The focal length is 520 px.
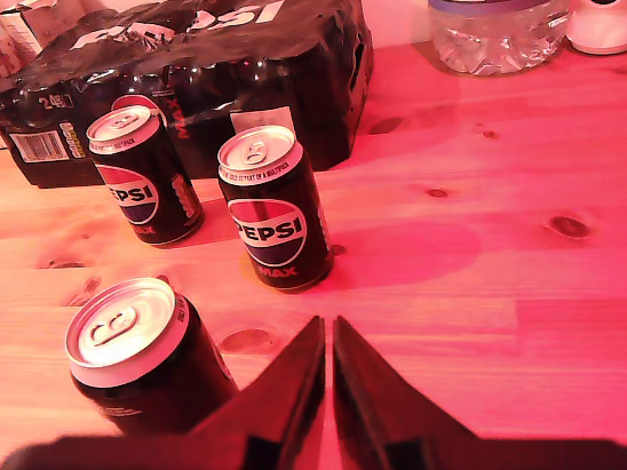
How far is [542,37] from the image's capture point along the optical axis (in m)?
0.558

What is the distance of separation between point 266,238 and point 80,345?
158 mm

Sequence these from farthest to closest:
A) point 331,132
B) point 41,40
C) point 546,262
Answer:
point 41,40
point 331,132
point 546,262

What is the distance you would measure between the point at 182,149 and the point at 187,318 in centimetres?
33.7

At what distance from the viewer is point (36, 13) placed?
68.7 centimetres

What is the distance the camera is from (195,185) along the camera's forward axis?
1.821 ft

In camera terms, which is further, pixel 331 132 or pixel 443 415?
pixel 331 132

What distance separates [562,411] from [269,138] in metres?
0.246

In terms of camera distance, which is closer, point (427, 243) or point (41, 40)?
point (427, 243)

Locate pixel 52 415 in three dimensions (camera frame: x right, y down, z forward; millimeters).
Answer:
(-181, 125, 365)

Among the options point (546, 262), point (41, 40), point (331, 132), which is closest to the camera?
point (546, 262)

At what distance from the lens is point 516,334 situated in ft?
1.093

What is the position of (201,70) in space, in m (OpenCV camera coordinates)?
(-0.105, -0.155, 0.485)

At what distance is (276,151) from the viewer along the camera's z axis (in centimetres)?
34.4

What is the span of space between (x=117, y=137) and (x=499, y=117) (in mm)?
367

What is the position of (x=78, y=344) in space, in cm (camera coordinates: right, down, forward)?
(-10.3, 4.8, 23.1)

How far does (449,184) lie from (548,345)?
18.3 cm

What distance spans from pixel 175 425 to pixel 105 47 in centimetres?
48.2

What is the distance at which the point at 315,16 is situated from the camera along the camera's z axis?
20.33 inches

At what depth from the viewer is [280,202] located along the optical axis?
34.6 cm

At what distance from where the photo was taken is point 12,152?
592 millimetres

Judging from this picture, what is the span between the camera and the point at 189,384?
0.234 meters

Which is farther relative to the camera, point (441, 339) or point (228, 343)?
point (228, 343)
